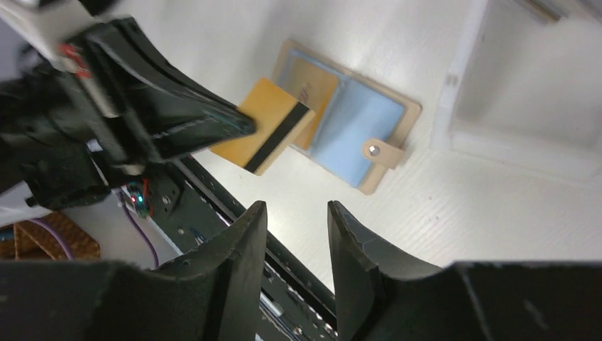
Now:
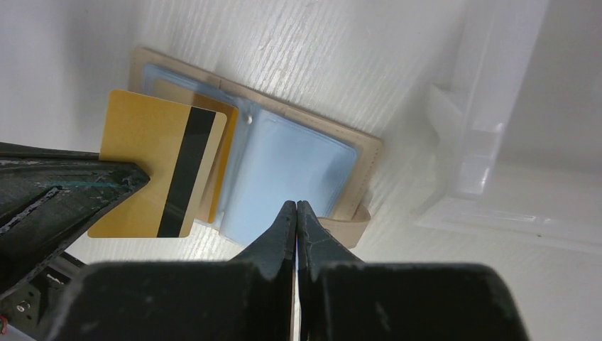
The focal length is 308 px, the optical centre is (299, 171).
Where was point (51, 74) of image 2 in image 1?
[234, 51]
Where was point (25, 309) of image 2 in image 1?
[167, 202]
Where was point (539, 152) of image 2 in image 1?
[517, 120]
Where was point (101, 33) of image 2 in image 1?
[270, 30]
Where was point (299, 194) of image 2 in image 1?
[365, 132]
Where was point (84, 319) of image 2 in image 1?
on the gripper
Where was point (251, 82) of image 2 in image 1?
[349, 65]
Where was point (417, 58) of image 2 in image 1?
[446, 58]
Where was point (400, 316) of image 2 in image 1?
on the gripper
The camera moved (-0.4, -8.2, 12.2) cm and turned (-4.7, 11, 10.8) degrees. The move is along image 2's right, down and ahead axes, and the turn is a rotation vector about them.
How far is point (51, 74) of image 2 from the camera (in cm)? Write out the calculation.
Same point in image 1: (234, 51)
Lens distortion: small
Corrected for the turn = (234, 51) rotated by (4.7, -11, -10.8) degrees = (138, 33)
Parallax in x = 138 - 51 = 87 px
Pixels from centre = 138 - 299 = -161 px
Depth = (focal length * move right - pixels from centre * move ahead) / parallax = (308 * (-0.4) - (-161) * 12.2) / 87 = (-123.2 - (-1964.2)) / 87 = 1841 / 87 = 21.2 cm
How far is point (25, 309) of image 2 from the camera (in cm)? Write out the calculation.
Same point in image 1: (167, 202)
Lens distortion: small
Corrected for the turn = (167, 202) rotated by (4.7, -11, -10.8) degrees = (99, 211)
Parallax in y = 211 - 309 = -98 px
Pixels from centre = 211 - 171 = 40 px
Depth = (focal length * move down - pixels from centre * move ahead) / parallax = (308 * (-8.2) - 40 * 12.2) / (-98) = (-2525.6 - 488) / (-98) = -3013.6 / (-98) = 30.8 cm
